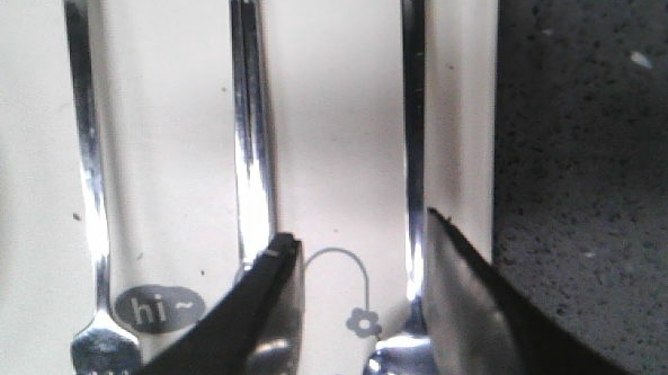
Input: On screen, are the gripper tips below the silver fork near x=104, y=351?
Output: No.
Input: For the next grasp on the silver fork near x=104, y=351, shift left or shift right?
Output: That's left.
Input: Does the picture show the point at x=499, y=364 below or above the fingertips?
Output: The point at x=499, y=364 appears below the fingertips in the picture.
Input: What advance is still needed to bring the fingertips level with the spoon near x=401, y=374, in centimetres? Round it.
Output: 5 centimetres.
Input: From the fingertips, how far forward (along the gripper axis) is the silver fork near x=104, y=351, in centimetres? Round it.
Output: 5 centimetres ahead.
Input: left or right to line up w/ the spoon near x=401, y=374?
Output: From what I can see, right.
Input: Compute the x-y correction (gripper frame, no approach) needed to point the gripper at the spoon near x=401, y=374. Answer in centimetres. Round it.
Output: The gripper should go 1 centimetre right and 8 centimetres down.
